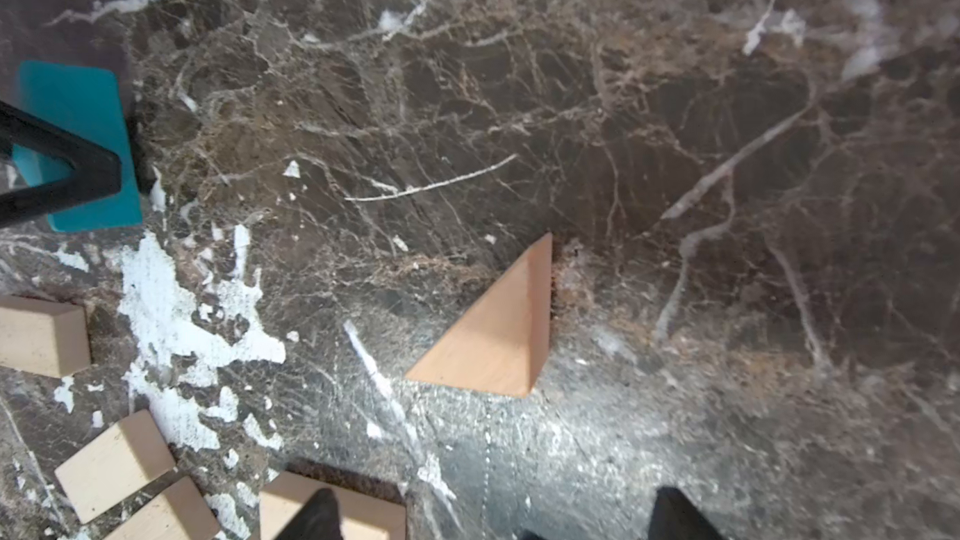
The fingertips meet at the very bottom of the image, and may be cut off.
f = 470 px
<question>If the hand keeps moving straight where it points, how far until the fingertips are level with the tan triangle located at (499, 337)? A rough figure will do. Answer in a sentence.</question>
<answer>The gripper's remaining advance to be level with the tan triangle located at (499, 337) is 0.04 metres.</answer>
